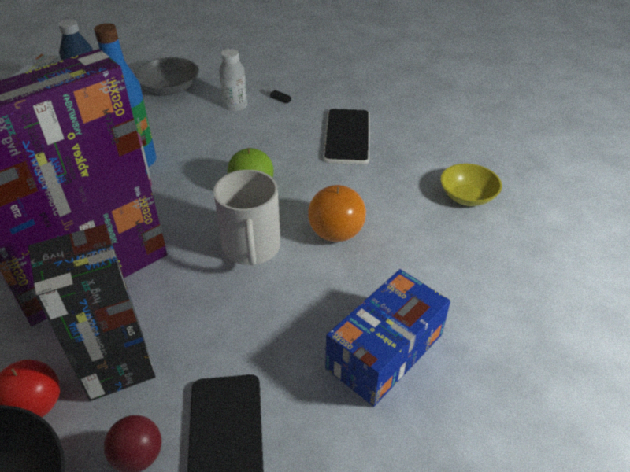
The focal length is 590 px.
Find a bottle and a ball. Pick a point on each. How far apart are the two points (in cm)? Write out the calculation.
Bottle: pixel (232, 81), depth: about 105.7 cm
Ball: pixel (132, 444), depth: about 57.2 cm
Gap across the image: about 48.4 cm
Depth gap = 105.7 - 57.2 = 48.5 cm
Total distance = sqrt(gap across the image^2 + depth gap^2) = sqrt(48.4^2 + 48.5^2) = 68.5 cm
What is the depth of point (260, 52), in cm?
126.9
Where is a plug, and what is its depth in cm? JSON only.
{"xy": [278, 95], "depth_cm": 111.9}
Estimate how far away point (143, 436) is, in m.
0.580
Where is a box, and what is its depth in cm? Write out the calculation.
Location: (386, 336)
Edges: (341, 380), (428, 287)
Apparent size = sqrt((428 - 341)^2 + (380 - 287)^2) = 127 px
Physical size: about 14.9 cm
Depth = focal length * physical size / apparent size = 590 * 14.9 / 127 = 69.2 cm
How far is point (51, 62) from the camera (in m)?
1.088
